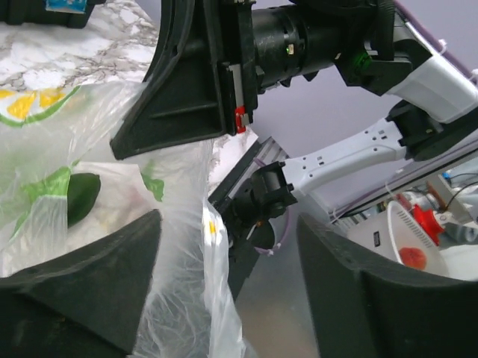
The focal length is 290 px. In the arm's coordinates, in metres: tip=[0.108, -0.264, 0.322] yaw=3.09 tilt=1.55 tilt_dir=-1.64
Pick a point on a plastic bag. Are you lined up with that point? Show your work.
Plastic bag: at (54, 130)
Going straight down, the gripper lands at: (69, 327)
Gap right in the image ≈ -0.090 m
Gap up in the image ≈ 0.062 m
Image right, in the arm's axes = (cos(yaw), sin(yaw)) = (cos(3.09), sin(3.09)) = (-0.999, 0.052)
Image up, in the arm's axes = (-sin(yaw), cos(yaw)) = (-0.052, -0.999)
Move = gap right × image right + gap up × image up = -0.090 × (-0.999, 0.052) + 0.062 × (-0.052, -0.999) = (0.087, -0.067) m
Goal = tip + move = (0.108, -0.264) + (0.087, -0.067) = (0.195, -0.331) m
Length of the move = √(0.087² + (-0.067)²) = 0.110 m
Lined up (within 0.02 m)? 0.110 ≥ 0.02, so no
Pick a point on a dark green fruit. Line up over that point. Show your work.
Dark green fruit: at (85, 184)
Going straight down, the gripper lands at: (69, 327)
Gap right in the image ≈ -0.045 m, ignoring height (the point only appears right of the landing spot because of the viewpoint)
Gap up in the image ≈ 0.165 m
Image right, in the arm's axes = (cos(yaw), sin(yaw)) = (cos(3.09), sin(3.09)) = (-0.999, 0.052)
Image up, in the arm's axes = (-sin(yaw), cos(yaw)) = (-0.052, -0.999)
Move = gap right × image right + gap up × image up = -0.045 × (-0.999, 0.052) + 0.165 × (-0.052, -0.999) = (0.036, -0.167) m
Goal = tip + move = (0.108, -0.264) + (0.036, -0.167) = (0.144, -0.431) m
Length of the move = √(0.036² + (-0.167)²) = 0.171 m
Lined up before the move (within 0.02 m)? 0.171 ≥ 0.02, so no
